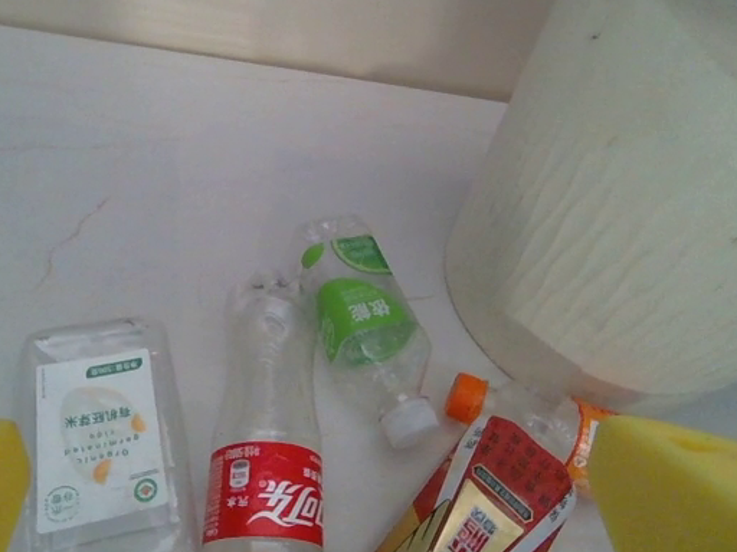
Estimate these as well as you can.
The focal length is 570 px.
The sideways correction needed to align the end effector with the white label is 10.6 cm to the left.
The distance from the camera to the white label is 29.1 cm.
